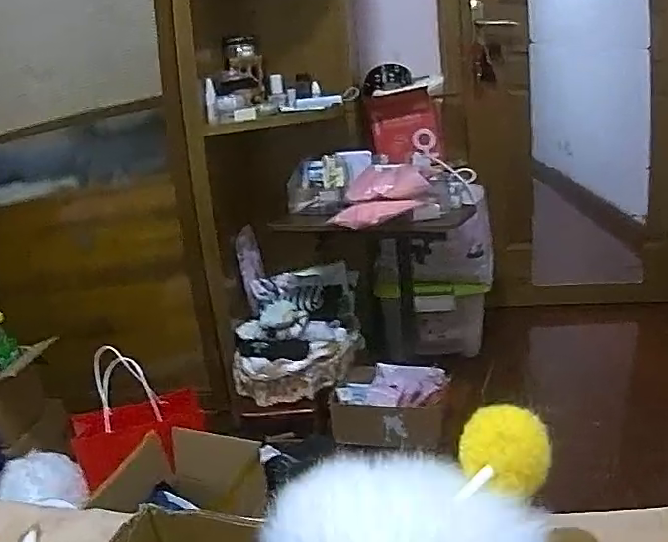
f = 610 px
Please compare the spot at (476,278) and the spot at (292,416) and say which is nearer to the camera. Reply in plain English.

Of the two, the spot at (476,278) and the spot at (292,416), the one nearest the camera is the spot at (292,416).

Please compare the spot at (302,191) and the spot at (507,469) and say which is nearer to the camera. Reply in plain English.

Of the two, the spot at (302,191) and the spot at (507,469), the one nearest the camera is the spot at (507,469).

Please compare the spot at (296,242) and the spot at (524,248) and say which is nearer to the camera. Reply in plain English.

Of the two, the spot at (296,242) and the spot at (524,248), the one nearest the camera is the spot at (296,242).

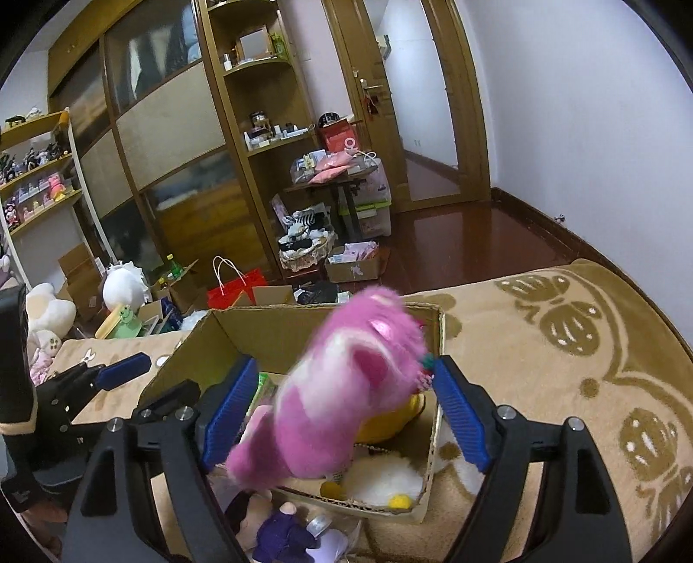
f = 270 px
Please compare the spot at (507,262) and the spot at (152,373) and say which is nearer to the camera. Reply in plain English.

Of the two, the spot at (507,262) and the spot at (152,373), the one nearest the camera is the spot at (152,373).

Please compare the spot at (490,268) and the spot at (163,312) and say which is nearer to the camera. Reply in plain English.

Of the two, the spot at (490,268) and the spot at (163,312), the one nearest the camera is the spot at (163,312).

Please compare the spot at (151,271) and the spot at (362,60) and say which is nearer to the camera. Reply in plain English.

Of the two, the spot at (151,271) and the spot at (362,60), the one nearest the camera is the spot at (362,60).

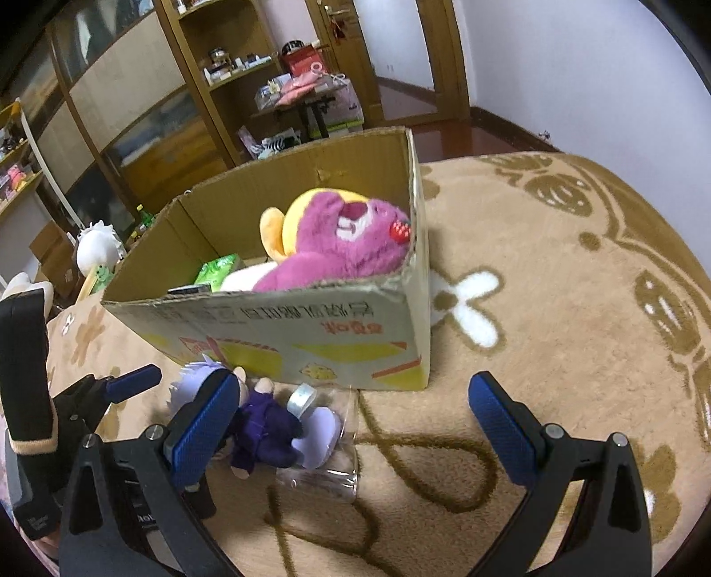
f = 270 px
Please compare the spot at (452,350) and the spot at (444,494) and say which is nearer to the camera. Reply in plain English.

Of the two, the spot at (452,350) and the spot at (444,494), the one nearest the camera is the spot at (444,494).

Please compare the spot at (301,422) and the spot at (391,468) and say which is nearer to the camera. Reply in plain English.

Of the two, the spot at (301,422) and the spot at (391,468), the one nearest the camera is the spot at (391,468).

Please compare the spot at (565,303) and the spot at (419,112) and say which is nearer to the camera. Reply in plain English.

Of the two, the spot at (565,303) and the spot at (419,112), the one nearest the camera is the spot at (565,303).

